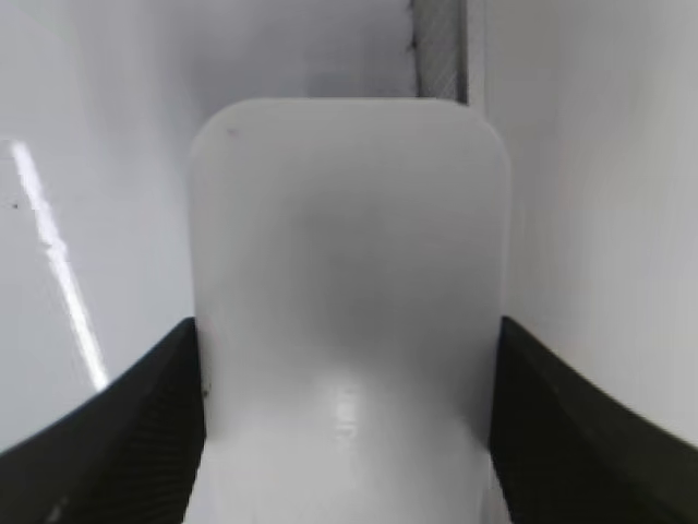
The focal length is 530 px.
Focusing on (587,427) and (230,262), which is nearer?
(587,427)

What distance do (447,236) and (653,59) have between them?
0.095 metres

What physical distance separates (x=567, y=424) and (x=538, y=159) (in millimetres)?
104

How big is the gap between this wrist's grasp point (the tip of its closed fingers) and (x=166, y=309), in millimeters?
85

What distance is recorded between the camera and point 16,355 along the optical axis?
0.613ft

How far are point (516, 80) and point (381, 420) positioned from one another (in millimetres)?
103

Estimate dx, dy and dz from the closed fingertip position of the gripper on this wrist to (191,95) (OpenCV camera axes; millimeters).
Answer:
(-45, -67, 33)

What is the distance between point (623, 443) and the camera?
72mm

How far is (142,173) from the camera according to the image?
0.162 m

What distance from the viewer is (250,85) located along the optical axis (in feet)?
0.500

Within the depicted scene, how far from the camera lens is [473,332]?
11.1cm

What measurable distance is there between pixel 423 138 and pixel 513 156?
0.070m

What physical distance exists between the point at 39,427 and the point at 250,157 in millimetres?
159

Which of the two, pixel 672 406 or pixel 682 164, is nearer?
pixel 682 164

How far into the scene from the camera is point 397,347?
112 mm

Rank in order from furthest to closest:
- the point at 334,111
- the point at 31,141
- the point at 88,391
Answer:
the point at 88,391
the point at 31,141
the point at 334,111

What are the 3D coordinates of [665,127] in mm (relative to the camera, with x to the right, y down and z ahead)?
(94, -34, 161)

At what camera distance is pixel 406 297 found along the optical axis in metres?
0.110

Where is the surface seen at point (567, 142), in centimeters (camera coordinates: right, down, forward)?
(6.5, -3.0, 16.2)

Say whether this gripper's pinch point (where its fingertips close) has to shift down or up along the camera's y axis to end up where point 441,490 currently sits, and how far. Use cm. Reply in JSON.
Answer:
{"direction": "down", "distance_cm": 2.9}

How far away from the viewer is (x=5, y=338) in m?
0.184

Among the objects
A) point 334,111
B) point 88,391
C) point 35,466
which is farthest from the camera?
point 88,391

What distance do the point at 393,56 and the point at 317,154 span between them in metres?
0.061

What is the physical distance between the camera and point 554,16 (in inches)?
5.87

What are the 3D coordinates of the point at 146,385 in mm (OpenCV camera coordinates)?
(-34, 24, 88)

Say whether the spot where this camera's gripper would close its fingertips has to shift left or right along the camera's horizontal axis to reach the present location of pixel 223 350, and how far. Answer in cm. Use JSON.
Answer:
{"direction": "left", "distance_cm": 2.5}

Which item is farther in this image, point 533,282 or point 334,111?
point 533,282
